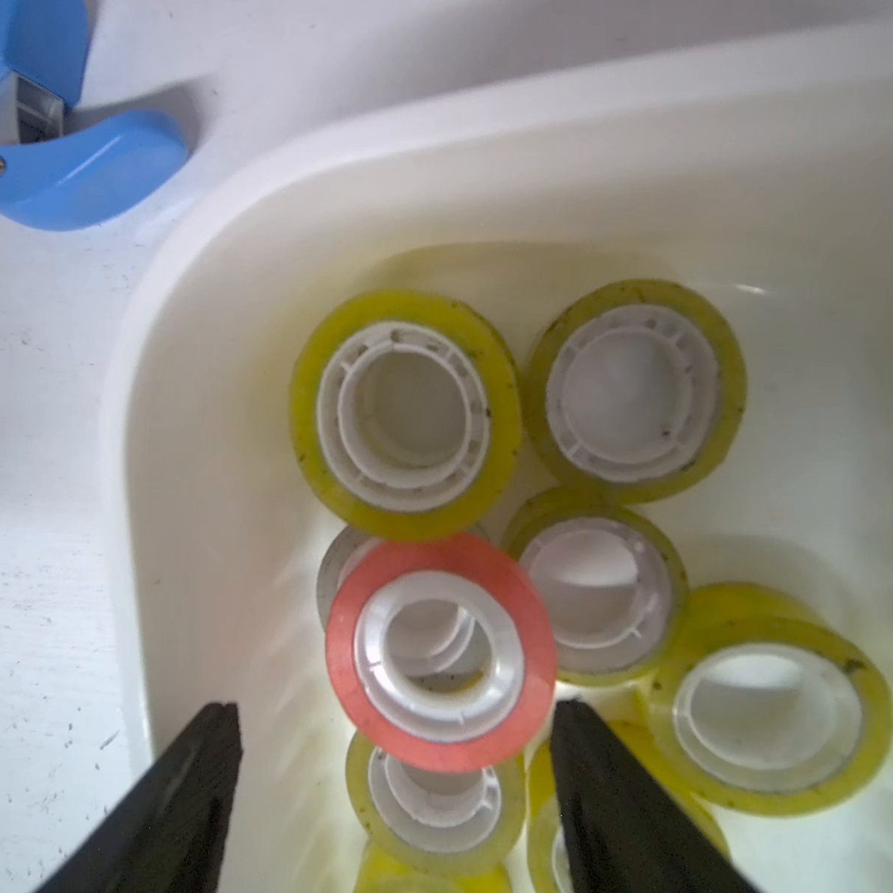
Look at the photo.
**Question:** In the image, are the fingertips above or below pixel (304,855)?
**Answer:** The fingertips appear above pixel (304,855) in the image.

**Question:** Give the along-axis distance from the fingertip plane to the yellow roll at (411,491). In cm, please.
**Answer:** Still 3.0 centimeters.

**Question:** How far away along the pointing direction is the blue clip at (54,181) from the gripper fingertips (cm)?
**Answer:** 7.9 centimeters more.

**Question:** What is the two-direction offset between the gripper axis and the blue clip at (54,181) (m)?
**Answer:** Shift 0.087 meters to the left and 0.086 meters up.

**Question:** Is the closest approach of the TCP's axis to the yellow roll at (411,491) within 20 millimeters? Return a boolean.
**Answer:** False

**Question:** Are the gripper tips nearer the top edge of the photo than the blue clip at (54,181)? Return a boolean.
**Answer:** False.

